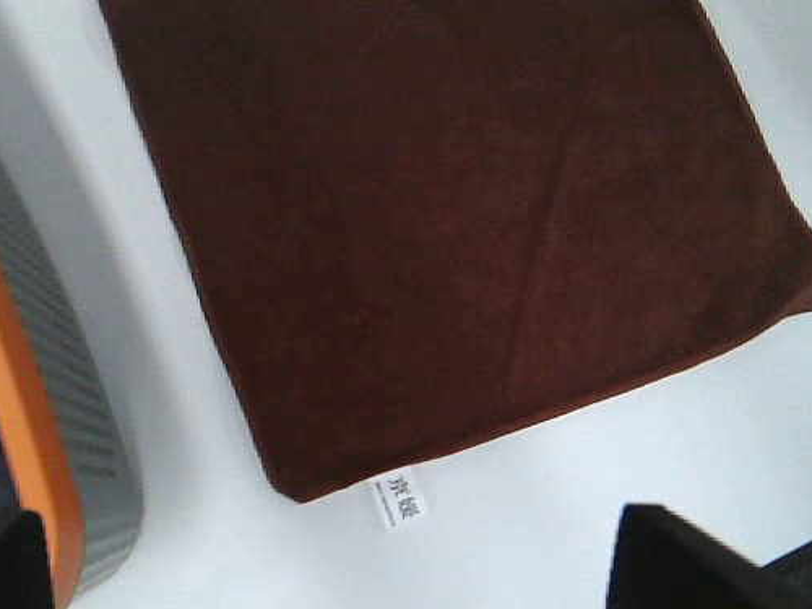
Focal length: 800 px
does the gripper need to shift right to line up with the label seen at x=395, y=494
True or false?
True.
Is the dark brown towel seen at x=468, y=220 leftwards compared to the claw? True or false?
False.
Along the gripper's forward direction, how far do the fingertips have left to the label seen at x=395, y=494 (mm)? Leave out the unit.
281
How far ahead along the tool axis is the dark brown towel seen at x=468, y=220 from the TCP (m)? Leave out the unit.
0.361
